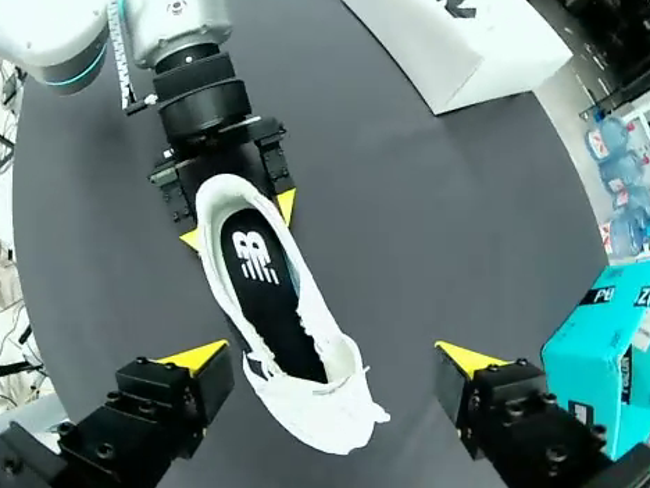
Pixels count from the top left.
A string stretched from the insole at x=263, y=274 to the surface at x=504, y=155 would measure 398 millimeters.
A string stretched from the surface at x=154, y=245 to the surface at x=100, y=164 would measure 153 millimeters.
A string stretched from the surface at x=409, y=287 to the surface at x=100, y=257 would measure 381 millimeters.
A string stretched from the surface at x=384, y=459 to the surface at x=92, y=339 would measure 398 millimeters.
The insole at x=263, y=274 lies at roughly 272 millimeters from the camera.
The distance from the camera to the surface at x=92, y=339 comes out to 265 millimeters.
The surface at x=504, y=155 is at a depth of 383 millimeters.
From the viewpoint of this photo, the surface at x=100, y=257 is 283 millimeters away.
